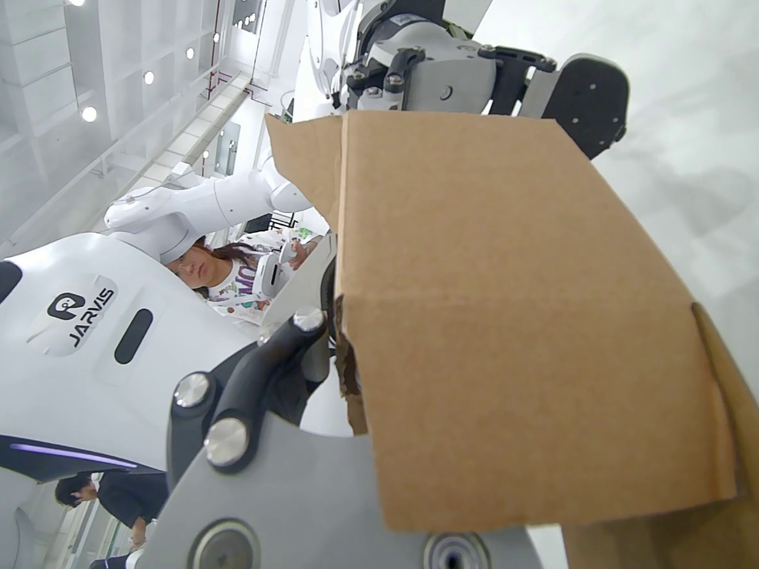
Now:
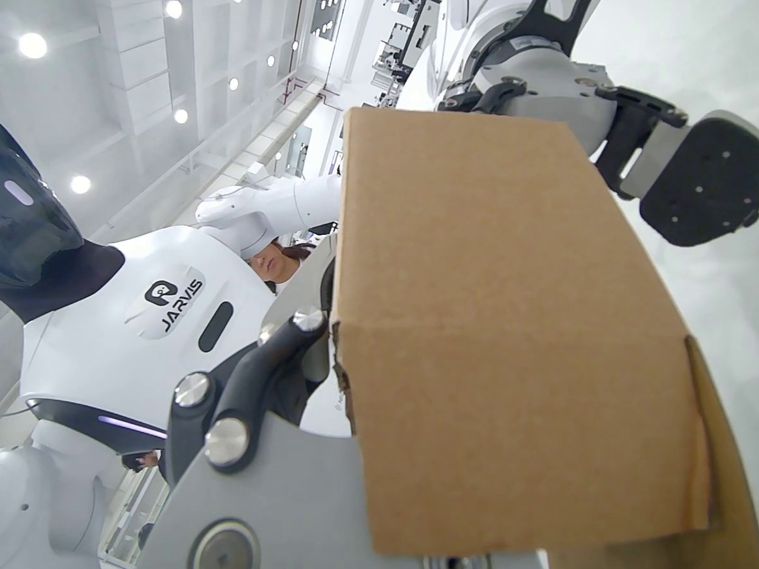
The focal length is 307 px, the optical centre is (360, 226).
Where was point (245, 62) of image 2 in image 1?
[161, 54]
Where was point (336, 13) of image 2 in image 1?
[258, 5]
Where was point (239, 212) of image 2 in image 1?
[155, 214]
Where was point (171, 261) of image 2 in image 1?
[77, 271]
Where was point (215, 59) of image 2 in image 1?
[126, 50]
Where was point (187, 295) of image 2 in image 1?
[96, 306]
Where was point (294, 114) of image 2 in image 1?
[220, 110]
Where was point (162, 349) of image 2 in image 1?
[72, 366]
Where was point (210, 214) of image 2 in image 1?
[120, 218]
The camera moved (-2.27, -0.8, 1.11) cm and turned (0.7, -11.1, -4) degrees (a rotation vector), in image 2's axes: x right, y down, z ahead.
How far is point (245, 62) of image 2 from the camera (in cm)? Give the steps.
Same point in image 1: (161, 54)
Lens distortion: too large to triangulate
Depth by eye ≈ 544.7 cm
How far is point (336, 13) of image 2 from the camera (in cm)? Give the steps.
Same point in image 1: (258, 5)
Lens distortion: small
With the camera's turn undone = (258, 5) rotated by (-0.7, 11.1, 4) degrees = (336, 15)
Parallax in y = 15 - 13 = 2 px, too small to triangulate
Depth by eye ≈ 594.9 cm
